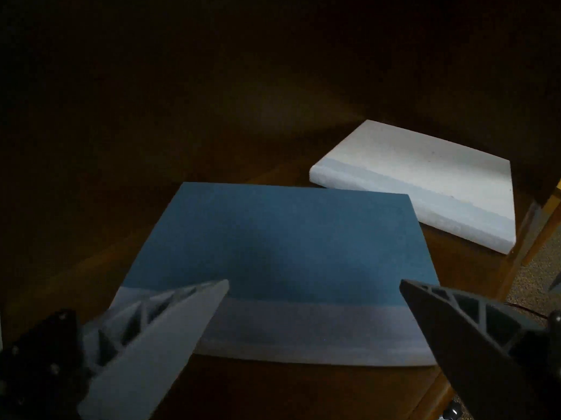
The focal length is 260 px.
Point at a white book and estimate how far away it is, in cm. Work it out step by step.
Location: (459, 186)
Opposite edges: (338, 144), (514, 210)
Span in pixels = √((514 − 338)² + (210 − 144)²) = 188 px
Real span ≈ 23.6 cm
Depth = focal length × real span / span in pixels = 260 × 23.6 / 188 = 32.6 cm
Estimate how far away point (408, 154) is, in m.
0.36
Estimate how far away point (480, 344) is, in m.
0.06
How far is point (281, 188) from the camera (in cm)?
27.3
